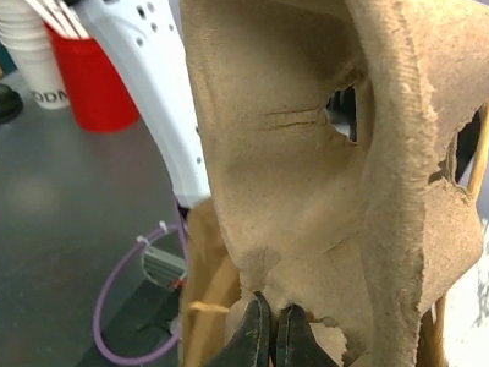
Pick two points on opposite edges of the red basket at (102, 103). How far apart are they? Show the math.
True span: about 14.8 cm
Edge pixels: (69, 39), (115, 131)
Span in pixels = sqrt((115 - 69)^2 + (131 - 39)^2) = 103 px
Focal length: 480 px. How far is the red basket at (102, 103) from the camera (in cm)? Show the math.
Distance = focal length * true span / span in pixels = 480 * 14.8 / 103 = 69.0 cm
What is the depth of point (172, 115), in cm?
42.4
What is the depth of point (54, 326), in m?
0.531
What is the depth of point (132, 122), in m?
0.768
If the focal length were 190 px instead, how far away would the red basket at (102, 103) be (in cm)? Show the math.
Distance = focal length * true span / span in pixels = 190 * 14.8 / 103 = 27.3 cm
